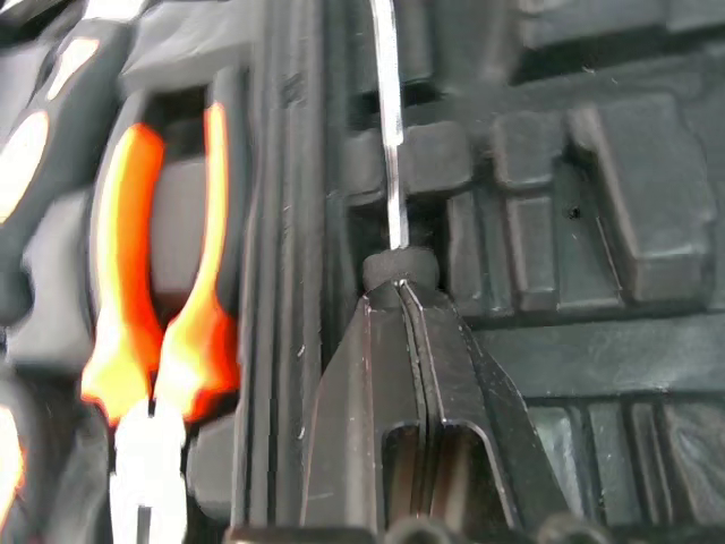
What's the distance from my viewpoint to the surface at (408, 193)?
11.1 centimetres.

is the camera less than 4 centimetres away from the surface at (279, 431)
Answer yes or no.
No.

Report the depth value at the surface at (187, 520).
10.3 centimetres.

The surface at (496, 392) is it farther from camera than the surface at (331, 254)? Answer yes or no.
No.

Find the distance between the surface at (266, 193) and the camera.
11.5 centimetres.

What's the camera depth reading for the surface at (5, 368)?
12.7 centimetres.

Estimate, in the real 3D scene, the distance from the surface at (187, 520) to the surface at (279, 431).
3.3 centimetres.

